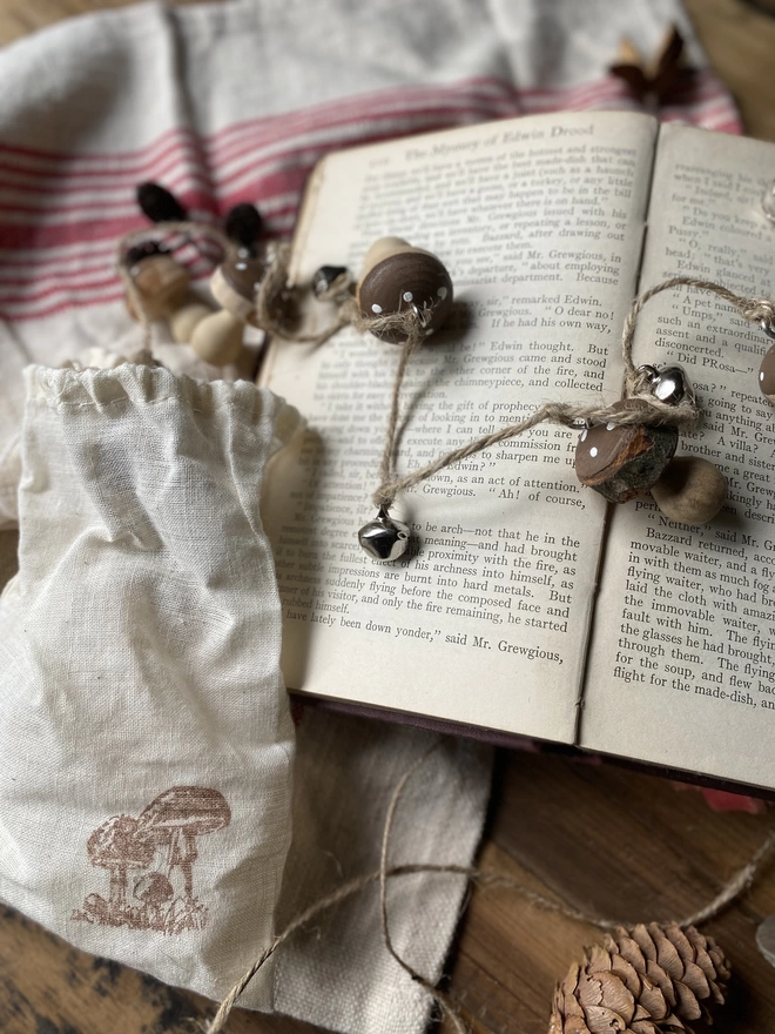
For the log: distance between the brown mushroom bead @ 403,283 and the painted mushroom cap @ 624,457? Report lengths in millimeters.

76 millimeters

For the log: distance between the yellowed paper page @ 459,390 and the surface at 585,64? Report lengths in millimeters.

167 millimeters

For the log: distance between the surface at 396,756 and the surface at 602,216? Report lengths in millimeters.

163 millimeters

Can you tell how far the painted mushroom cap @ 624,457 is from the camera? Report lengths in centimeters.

26.7 centimeters

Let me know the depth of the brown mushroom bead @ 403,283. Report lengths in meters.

0.295 meters

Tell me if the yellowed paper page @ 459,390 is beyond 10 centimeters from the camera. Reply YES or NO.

YES

